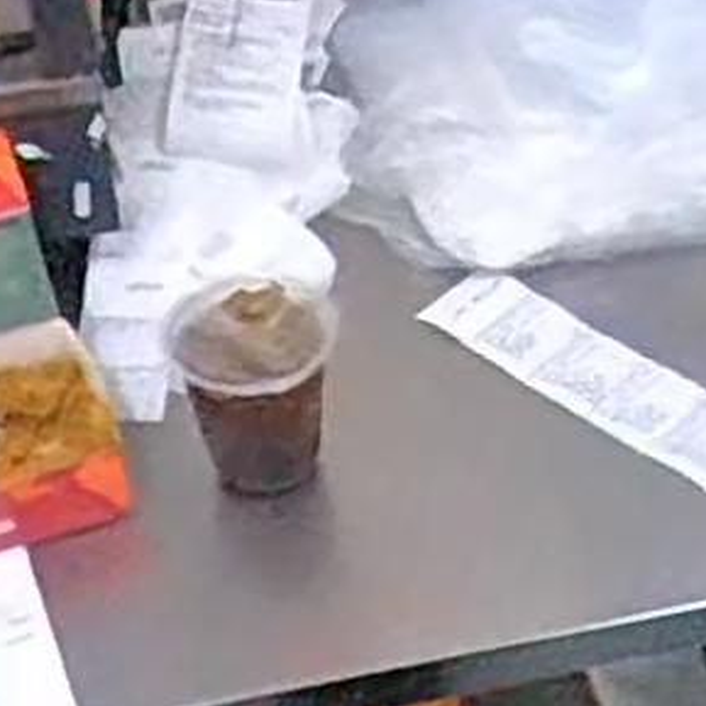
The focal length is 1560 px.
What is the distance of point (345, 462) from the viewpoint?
835 millimetres

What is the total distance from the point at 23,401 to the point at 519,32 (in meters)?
0.405

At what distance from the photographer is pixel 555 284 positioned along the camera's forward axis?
2.969 feet

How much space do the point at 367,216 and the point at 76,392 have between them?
21.6 cm

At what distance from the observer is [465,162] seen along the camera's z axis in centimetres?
93.8

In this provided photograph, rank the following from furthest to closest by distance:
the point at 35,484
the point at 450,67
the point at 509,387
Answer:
the point at 450,67 → the point at 509,387 → the point at 35,484

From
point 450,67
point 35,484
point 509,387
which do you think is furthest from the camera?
point 450,67

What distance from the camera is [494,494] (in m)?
0.828

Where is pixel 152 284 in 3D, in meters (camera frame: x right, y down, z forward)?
(-0.117, -0.040, 0.919)

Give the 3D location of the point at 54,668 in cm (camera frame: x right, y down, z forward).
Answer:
(-14.3, 15.1, 73.7)

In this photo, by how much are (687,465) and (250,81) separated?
354mm

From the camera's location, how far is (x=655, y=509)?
82.4 centimetres

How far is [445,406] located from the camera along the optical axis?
857 mm

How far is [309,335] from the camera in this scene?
0.778m

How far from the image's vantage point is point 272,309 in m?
0.791

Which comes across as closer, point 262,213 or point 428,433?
point 428,433

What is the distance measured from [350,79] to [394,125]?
0.065 meters

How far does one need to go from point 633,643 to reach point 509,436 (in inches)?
5.28

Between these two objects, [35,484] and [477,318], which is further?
[477,318]

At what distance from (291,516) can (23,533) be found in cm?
14.0

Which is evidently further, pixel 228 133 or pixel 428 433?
pixel 228 133

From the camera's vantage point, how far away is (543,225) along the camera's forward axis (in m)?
0.914

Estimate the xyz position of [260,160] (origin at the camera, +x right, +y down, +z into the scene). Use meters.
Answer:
(-0.056, -0.116, 0.956)
